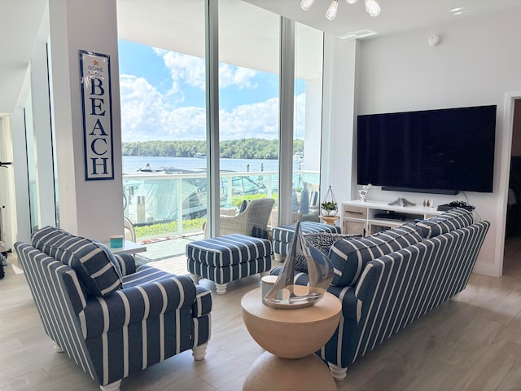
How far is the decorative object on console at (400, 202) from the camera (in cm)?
477.7
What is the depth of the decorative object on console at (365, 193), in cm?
513.7
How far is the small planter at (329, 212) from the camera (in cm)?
505.9
